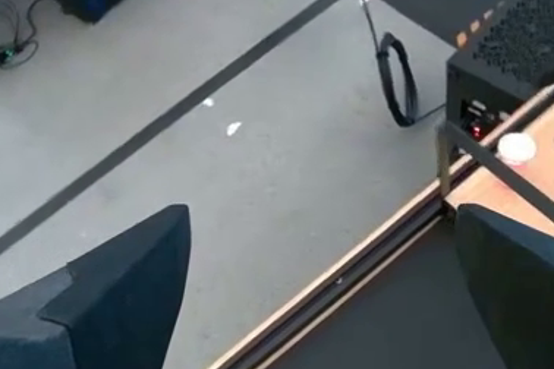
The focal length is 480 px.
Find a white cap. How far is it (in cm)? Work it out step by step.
Position in the image: (518, 144)
Edge pixels: (499, 149), (535, 149)
Span in the image = 535 - 499 = 36 px
Real span: about 3.0 cm
Depth = focal length * real span / span in the image = 480 * 3.0 / 36 = 40.0 cm
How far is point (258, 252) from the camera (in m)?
1.449
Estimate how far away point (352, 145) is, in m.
1.552
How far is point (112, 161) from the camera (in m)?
1.789
